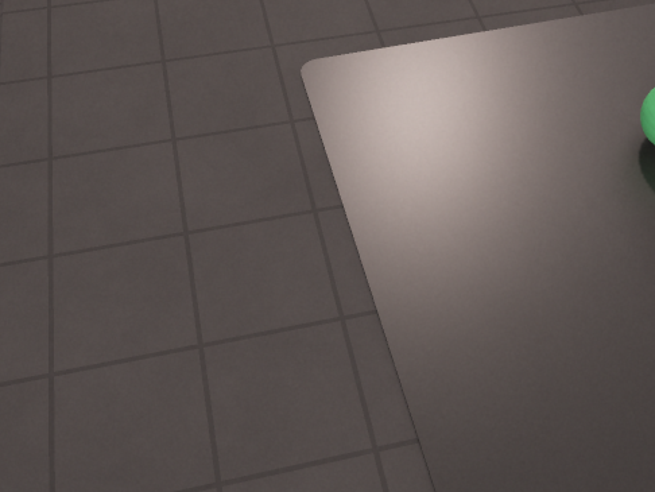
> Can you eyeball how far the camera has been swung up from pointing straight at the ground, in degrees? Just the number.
36
